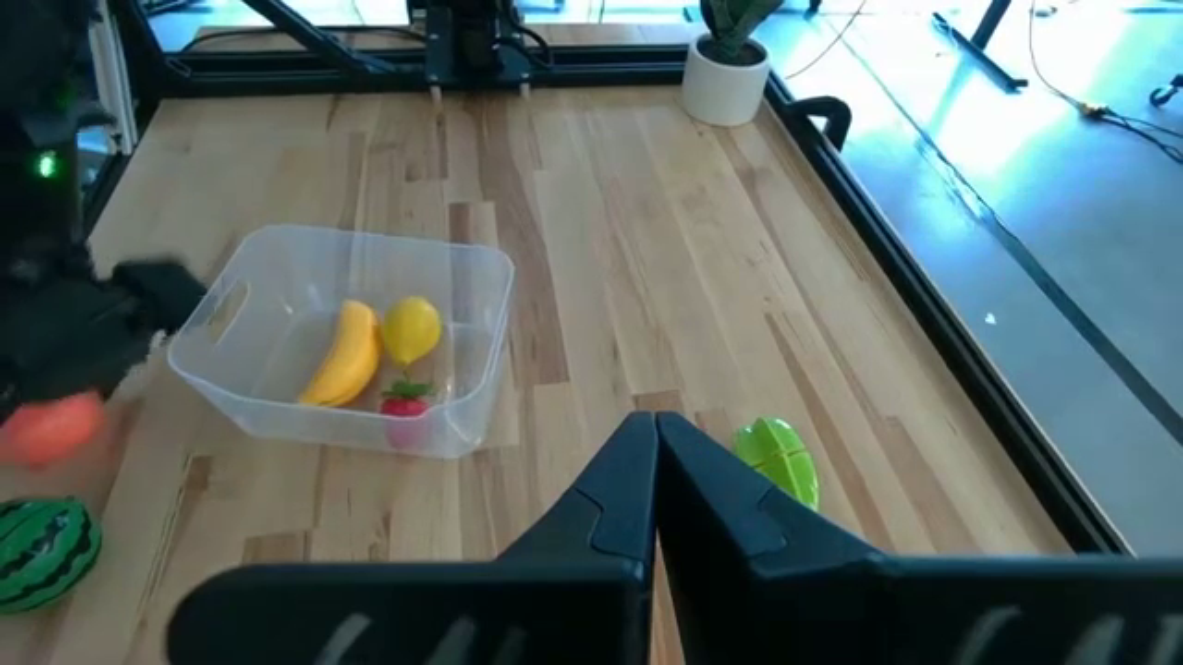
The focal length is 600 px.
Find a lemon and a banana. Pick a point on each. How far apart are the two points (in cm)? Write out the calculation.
Lemon: pixel (413, 316), depth ≈ 44.6 cm
Banana: pixel (346, 370), depth ≈ 42.2 cm
Offset across the image ≈ 5.6 cm
Depth offset = 44.6 − 42.2 = 2.4 cm
Straight-line distance = √(offset across the image² + depth offset²) = √(5.6² + 2.4²) = 6.1 cm
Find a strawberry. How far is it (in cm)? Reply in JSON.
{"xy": [400, 431], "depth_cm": 38.6}
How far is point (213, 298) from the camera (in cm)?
36.1
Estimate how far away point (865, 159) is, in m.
2.32
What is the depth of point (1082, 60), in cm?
285.6
